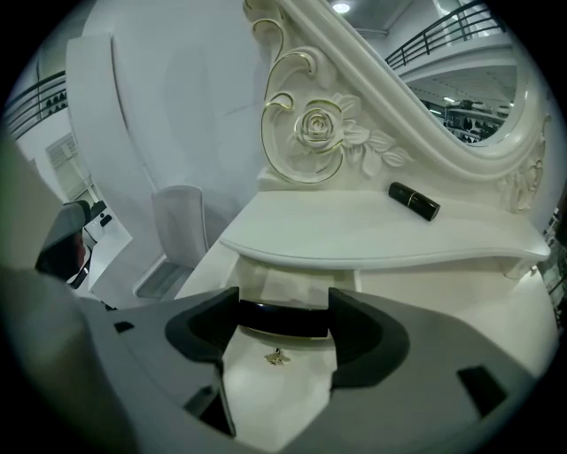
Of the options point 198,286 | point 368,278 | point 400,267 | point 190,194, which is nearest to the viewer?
point 400,267

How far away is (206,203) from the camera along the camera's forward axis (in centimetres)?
44.7

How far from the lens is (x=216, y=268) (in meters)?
0.248

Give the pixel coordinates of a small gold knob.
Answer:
(277,356)

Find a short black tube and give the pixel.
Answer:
(414, 200)

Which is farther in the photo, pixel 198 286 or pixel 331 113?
pixel 198 286

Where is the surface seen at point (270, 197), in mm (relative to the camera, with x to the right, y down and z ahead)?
(-21, -47, 223)

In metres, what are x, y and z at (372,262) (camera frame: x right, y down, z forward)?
(0.079, 0.033, 0.103)

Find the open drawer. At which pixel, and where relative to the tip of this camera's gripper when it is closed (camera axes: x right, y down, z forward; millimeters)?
[285,285], offset (11, 34, 79)

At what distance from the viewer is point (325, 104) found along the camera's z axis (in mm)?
123

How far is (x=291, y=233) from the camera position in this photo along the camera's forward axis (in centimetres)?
14.8

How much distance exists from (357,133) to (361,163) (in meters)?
0.042

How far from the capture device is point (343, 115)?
0.417ft

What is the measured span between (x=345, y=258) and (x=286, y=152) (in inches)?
6.41

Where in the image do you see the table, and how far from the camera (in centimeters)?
(354, 234), 12.9 centimeters

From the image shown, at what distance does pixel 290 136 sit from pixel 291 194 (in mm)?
88

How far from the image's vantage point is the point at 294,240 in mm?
139

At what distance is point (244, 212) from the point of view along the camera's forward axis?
0.204 meters

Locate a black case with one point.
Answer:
[281, 320]

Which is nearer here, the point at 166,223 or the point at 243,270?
the point at 243,270

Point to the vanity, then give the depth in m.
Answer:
(380,234), 0.121 m

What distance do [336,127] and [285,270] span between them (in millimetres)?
207

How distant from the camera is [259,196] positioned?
0.773 feet
